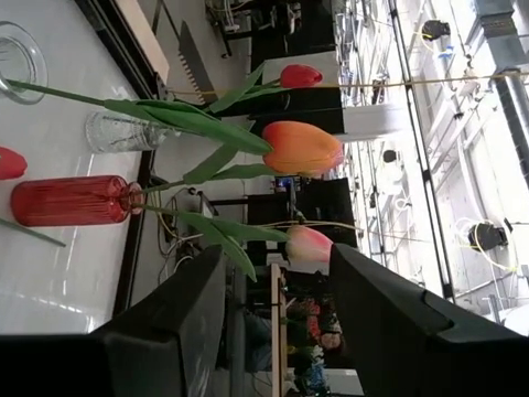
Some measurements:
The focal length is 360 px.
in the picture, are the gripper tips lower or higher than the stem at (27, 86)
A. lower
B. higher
A.
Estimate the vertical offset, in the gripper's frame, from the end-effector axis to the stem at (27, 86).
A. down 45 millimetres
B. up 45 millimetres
B.
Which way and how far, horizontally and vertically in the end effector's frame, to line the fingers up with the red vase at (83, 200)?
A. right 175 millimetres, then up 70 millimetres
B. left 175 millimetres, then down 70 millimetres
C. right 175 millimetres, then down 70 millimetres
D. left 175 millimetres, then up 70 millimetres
B.
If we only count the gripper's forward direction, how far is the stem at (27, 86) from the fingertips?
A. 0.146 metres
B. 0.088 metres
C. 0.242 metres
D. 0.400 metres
A.
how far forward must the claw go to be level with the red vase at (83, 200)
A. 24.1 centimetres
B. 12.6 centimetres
A.
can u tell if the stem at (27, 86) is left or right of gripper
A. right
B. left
B.
